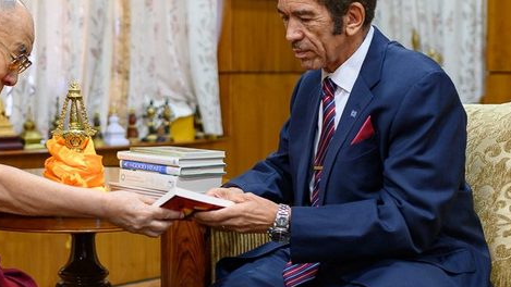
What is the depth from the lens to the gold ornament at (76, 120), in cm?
261.3
